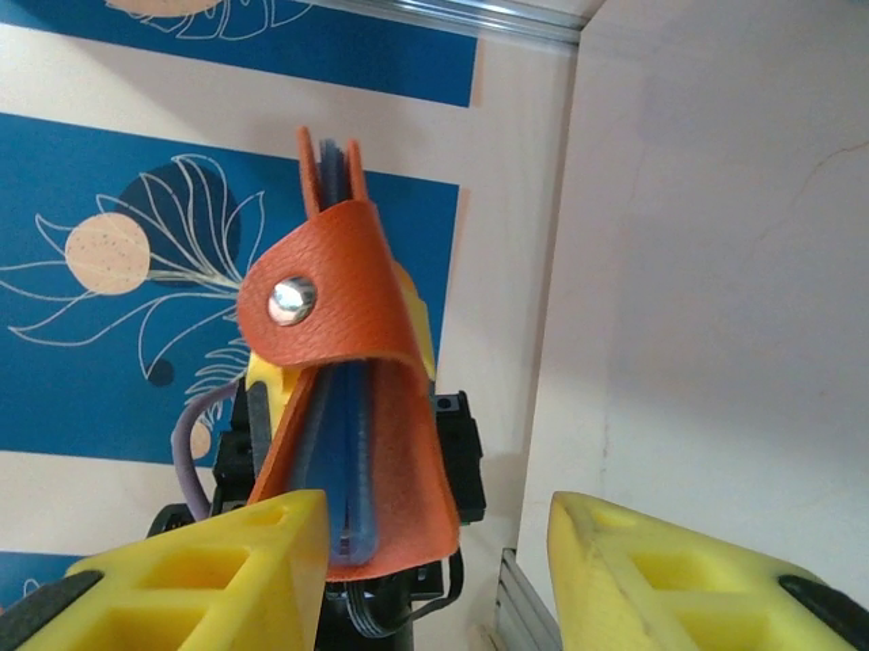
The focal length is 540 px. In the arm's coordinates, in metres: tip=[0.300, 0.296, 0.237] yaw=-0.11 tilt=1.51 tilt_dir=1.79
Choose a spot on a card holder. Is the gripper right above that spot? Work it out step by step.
Card holder: pixel (356, 408)
Going straight down, the gripper lands: right of the picture
Error right in the picture ≈ -0.006 m
Error up in the picture ≈ 0.024 m
Picture right, in the arm's axes = (cos(yaw), sin(yaw)) = (cos(-0.11), sin(-0.11)) = (0.994, -0.110)
Picture up, in the arm's axes = (-sin(yaw), cos(yaw)) = (0.110, 0.994)
Move = error right × picture right + error up × picture up = -0.006 × (0.994, -0.110) + 0.024 × (0.110, 0.994) = (-0.003, 0.025) m
New position = tip + move = (0.300, 0.296) + (-0.003, 0.025) = (0.297, 0.321) m
Distance to move = √((-0.003)² + 0.025²) = 0.025 m
Lined up (within 0.02 m)? 0.025 ≥ 0.02, so no
